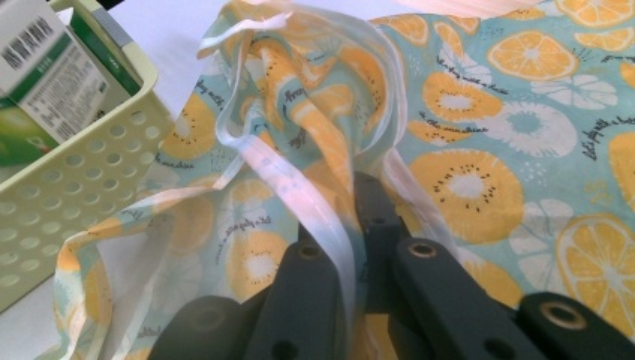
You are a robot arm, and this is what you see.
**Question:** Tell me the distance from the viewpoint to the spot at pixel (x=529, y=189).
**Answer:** about 194 mm

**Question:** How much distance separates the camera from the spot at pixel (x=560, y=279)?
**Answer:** about 169 mm

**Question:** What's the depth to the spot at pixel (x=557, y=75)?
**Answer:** about 234 mm

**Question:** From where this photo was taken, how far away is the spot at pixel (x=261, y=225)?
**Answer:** about 220 mm

